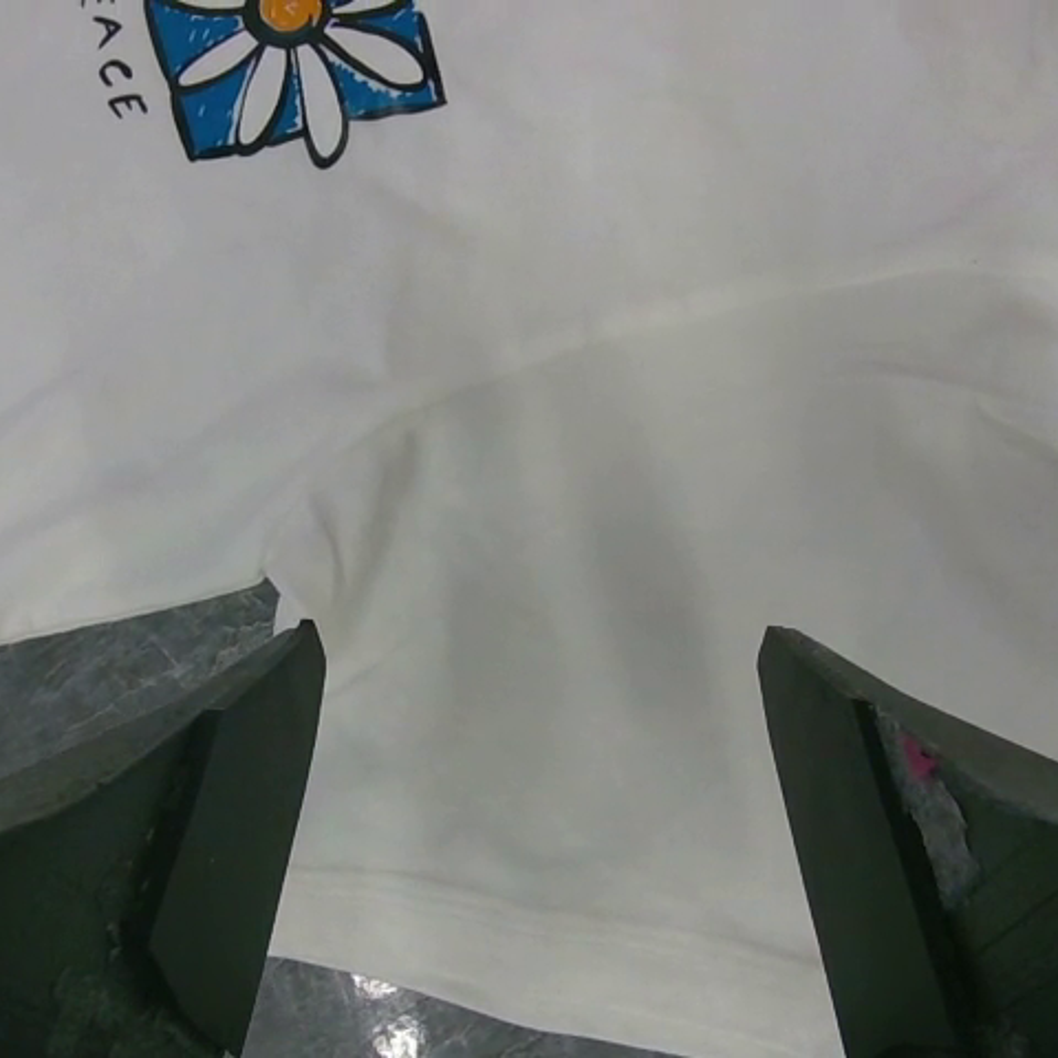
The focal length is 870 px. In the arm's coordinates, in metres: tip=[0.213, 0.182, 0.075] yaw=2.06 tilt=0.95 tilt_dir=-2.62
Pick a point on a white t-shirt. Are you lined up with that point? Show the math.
White t-shirt: at (591, 340)
Going straight down, the gripper lands at: (556, 637)
Offset right in the picture ≈ 0.010 m
Offset up in the picture ≈ 0.074 m
Picture right, in the arm's axes = (cos(yaw), sin(yaw)) = (cos(2.06), sin(2.06)) = (-0.470, 0.883)
Picture up, in the arm's axes = (-sin(yaw), cos(yaw)) = (-0.883, -0.470)
Move = offset right · picture right + offset up · picture up = 0.010 · (-0.470, 0.883) + 0.074 · (-0.883, -0.470) = (-0.070, -0.026) m
Goal = tip + move = (0.213, 0.182) + (-0.070, -0.026) = (0.143, 0.156) m
Length of the move = √((-0.070)² + (-0.026)²) = 0.075 m
Lined up (within 0.02 m)? 0.075 ≥ 0.02, so no
